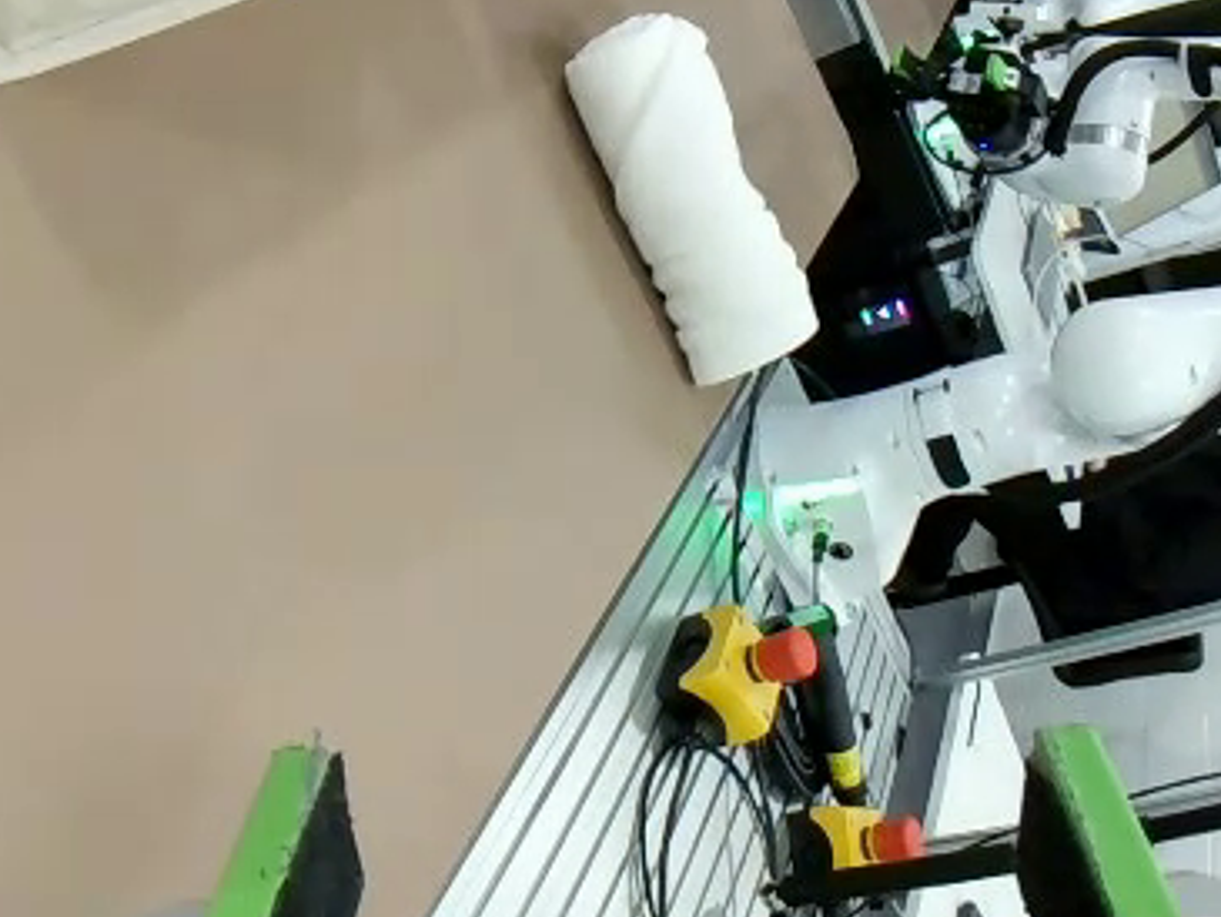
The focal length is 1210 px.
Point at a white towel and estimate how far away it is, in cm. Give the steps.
Pixel: (690, 195)
Edge pixels: (621, 25), (762, 365)
Size in the image = sqrt((762 - 621)^2 + (365 - 25)^2) = 368 px
Actual size: about 20.7 cm
Depth = focal length * actual size / size in the image = 1210 * 20.7 / 368 = 68.1 cm
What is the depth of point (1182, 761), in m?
3.073
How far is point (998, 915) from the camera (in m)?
1.225
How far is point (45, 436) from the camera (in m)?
0.332
